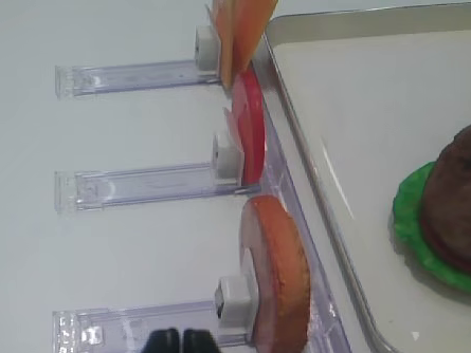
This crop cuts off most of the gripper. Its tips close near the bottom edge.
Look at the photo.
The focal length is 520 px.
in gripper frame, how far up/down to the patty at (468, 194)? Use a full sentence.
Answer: The TCP, moving up or down in the gripper frame to center on the patty at (468, 194), needs to go 3.0 cm down.
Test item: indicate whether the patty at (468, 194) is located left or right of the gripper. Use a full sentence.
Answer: To grasp the patty at (468, 194), the jaws have to slide right.
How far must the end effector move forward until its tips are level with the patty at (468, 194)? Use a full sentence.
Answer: The forward distance from the fingertips along the approach axis to the patty at (468, 194) is 21.3 cm.
